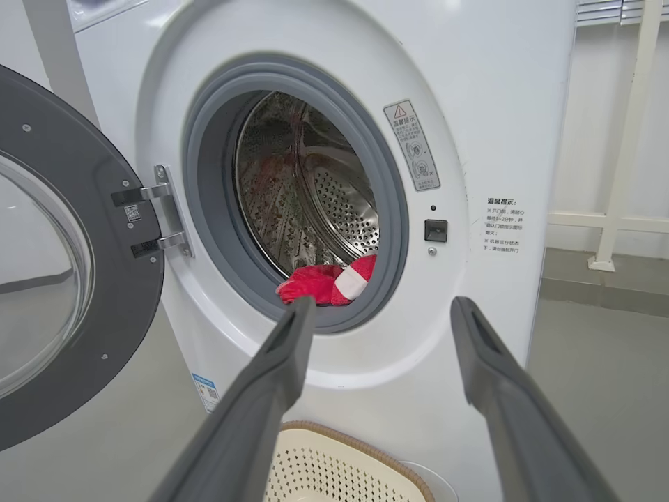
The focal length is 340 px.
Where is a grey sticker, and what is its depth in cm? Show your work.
Position in the image: (411, 146)
Edge pixels: (396, 103), (430, 189)
Apparent size = sqrt((430 - 396)^2 + (189 - 103)^2) = 92 px
True size ≈ 8.3 cm
Depth = focal length * true size / apparent size = 340 * 8.3 / 92 = 30.7 cm
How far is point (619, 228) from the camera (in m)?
1.065
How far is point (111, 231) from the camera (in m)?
0.453
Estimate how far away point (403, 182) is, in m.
0.336
